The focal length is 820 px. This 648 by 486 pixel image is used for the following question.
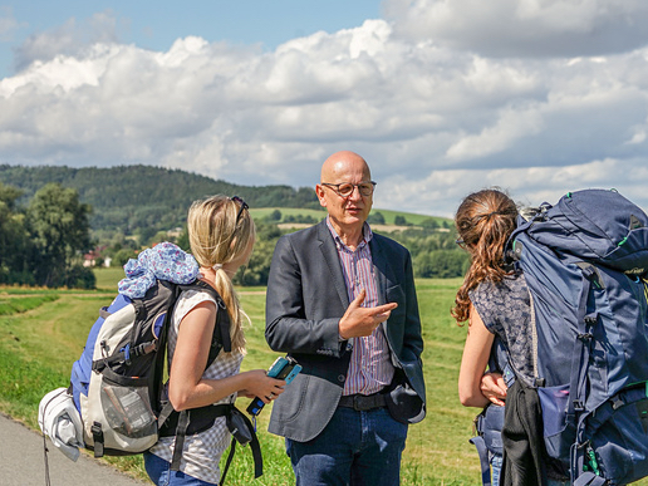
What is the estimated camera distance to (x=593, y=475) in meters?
2.98

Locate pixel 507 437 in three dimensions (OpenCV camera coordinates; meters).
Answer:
(0.72, 0.76, 3.19)

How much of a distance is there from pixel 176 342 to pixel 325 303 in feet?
2.59

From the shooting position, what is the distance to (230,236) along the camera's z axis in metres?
3.31

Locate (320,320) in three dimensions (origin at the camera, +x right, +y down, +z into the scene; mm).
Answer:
(-13, 334, 3519)

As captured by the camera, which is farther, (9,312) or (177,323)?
(9,312)

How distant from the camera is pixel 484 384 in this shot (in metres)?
3.37

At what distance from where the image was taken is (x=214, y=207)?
3.33 metres

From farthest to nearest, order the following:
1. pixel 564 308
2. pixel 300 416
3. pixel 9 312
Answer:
pixel 9 312 > pixel 300 416 > pixel 564 308

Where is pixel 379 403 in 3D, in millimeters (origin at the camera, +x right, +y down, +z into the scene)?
(248, 712, 3635)

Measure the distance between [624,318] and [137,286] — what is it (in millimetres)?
1818

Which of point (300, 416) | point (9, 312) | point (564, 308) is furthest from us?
point (9, 312)

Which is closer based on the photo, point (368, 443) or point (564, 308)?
point (564, 308)

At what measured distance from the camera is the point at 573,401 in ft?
9.81

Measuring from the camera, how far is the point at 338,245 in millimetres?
3836

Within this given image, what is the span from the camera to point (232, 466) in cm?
686

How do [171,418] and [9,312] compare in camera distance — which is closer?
[171,418]

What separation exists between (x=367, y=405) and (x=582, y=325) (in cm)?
107

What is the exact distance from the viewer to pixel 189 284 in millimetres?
3174

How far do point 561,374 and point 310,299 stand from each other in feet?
3.82

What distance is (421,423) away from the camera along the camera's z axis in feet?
52.3

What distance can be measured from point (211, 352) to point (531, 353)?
125 cm

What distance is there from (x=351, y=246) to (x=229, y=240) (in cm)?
73
